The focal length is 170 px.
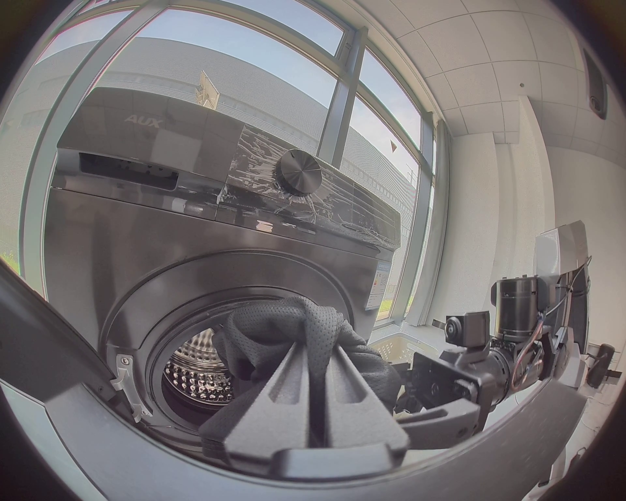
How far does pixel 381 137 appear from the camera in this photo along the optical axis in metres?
1.32

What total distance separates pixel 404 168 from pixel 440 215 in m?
0.81

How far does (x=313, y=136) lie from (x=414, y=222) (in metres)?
1.54

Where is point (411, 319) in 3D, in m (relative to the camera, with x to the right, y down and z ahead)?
(1.257, 0.888, 1.875)

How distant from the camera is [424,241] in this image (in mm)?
1941

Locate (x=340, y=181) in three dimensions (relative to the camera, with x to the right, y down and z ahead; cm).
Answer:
(4.2, -10.7, 25.0)

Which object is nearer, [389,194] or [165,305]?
[165,305]

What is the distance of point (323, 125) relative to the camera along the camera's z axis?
99.2 cm

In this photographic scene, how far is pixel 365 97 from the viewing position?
108.1 cm

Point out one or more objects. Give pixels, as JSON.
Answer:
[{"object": "cloth", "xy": [287, 327]}]

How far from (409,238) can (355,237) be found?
1.92m

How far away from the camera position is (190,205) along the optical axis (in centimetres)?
14.2

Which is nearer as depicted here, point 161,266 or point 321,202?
point 161,266

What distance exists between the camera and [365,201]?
0.29 meters

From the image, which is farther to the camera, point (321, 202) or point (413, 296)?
point (413, 296)

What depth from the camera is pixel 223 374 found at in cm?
46.4

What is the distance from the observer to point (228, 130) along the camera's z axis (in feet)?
0.49

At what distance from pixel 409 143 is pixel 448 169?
88.3 cm
